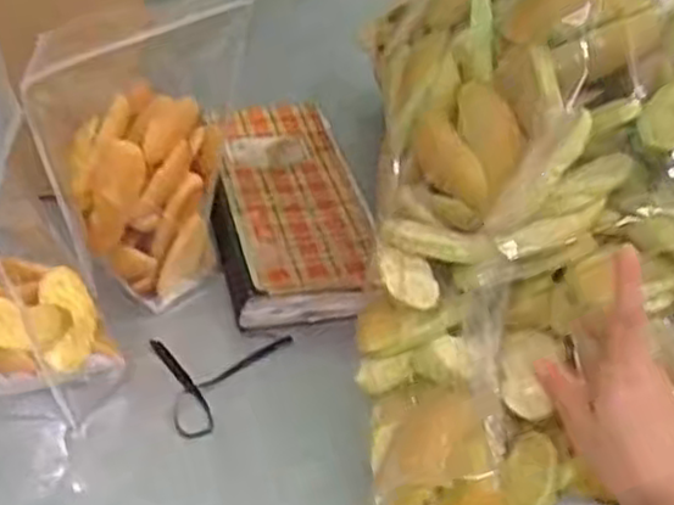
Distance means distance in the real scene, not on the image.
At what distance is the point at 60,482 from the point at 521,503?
306 millimetres

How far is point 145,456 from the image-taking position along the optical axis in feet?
1.918

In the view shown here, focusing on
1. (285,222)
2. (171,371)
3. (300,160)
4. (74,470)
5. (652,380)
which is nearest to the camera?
(652,380)

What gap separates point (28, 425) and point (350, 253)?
0.293m

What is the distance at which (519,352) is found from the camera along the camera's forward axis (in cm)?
56.4

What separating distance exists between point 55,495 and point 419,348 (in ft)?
0.871

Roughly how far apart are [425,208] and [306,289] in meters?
0.124

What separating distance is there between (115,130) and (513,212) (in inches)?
11.38

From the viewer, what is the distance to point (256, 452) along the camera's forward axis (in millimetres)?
592

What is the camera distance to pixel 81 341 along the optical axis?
0.586 meters

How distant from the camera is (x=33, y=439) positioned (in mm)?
590

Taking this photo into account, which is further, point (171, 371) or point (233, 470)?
point (171, 371)

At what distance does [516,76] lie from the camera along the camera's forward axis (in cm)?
61.1

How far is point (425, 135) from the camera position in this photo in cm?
61.2

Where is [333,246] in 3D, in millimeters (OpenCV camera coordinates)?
(-4, -5, 729)

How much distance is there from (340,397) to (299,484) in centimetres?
7.6

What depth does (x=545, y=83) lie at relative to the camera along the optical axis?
1.983ft

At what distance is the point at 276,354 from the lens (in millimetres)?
663

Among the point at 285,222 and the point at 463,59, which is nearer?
the point at 463,59

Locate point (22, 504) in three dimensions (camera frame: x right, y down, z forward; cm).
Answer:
(-21.2, 17.0, 55.3)

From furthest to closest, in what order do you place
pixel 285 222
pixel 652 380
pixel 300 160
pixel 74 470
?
pixel 300 160 → pixel 285 222 → pixel 74 470 → pixel 652 380

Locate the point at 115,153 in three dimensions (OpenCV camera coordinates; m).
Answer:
(-0.161, -0.071, 0.611)

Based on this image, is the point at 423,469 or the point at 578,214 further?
the point at 578,214
